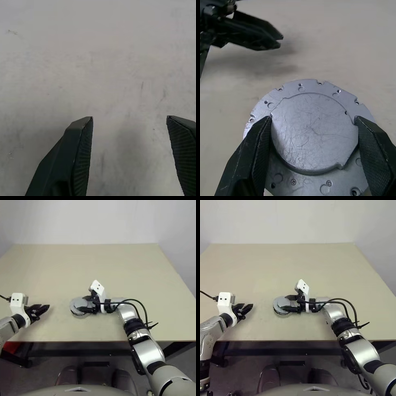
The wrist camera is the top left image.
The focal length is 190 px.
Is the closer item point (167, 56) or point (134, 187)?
point (134, 187)

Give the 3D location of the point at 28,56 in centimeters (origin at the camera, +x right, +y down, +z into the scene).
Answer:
(-5.9, -3.6, 16.6)

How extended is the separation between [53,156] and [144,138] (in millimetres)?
81

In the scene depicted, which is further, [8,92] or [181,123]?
[8,92]

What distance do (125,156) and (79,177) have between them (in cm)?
6.2

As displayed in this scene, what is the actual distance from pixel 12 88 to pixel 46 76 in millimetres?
27

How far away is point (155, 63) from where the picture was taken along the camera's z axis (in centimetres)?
17.6

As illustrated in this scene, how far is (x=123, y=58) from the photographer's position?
17.4 centimetres

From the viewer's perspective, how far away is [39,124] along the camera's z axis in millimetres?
133

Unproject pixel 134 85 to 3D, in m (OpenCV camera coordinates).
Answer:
(0.030, -0.010, 0.157)

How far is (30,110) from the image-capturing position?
13.8cm

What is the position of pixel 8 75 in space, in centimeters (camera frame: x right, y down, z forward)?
(-7.1, -1.8, 15.4)

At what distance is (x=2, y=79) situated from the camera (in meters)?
0.15

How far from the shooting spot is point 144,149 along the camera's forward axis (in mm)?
126

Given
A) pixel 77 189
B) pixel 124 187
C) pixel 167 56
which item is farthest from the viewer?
pixel 167 56

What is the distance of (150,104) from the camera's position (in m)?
0.15

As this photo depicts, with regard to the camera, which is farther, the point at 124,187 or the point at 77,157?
the point at 124,187

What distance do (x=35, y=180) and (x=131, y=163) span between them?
2.92 inches

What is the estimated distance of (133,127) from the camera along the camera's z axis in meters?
0.14

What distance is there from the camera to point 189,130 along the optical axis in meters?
0.07

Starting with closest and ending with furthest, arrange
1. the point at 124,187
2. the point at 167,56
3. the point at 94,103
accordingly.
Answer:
the point at 124,187 < the point at 94,103 < the point at 167,56

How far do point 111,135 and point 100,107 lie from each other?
0.080 feet

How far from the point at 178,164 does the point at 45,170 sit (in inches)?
2.34
